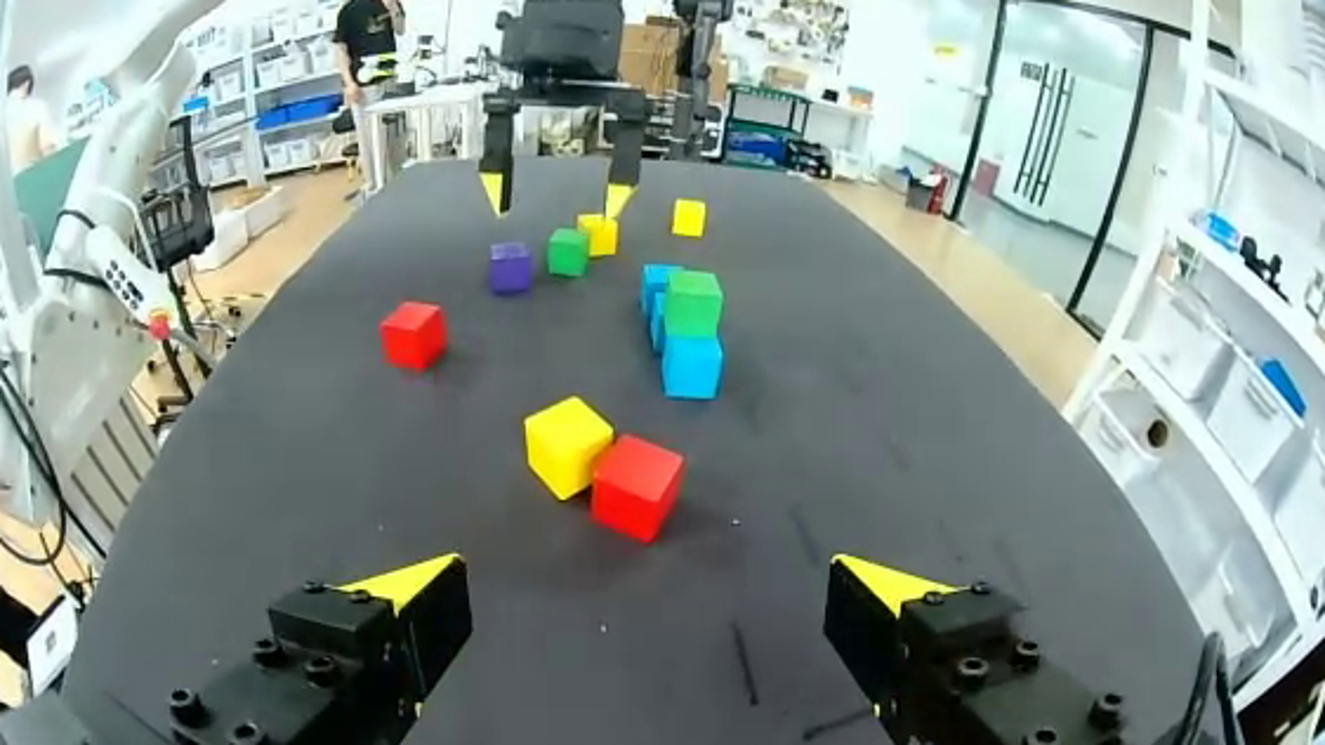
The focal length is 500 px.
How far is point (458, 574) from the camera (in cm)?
9.7
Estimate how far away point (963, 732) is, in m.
0.047
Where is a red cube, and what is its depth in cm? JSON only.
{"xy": [637, 477], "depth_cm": 20.3}
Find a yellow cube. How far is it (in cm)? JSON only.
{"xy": [569, 434], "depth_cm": 21.6}
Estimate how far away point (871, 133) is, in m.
4.196
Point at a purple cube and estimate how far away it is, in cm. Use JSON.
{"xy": [512, 269], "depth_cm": 36.1}
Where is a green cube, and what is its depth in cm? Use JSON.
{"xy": [694, 298], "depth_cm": 27.6}
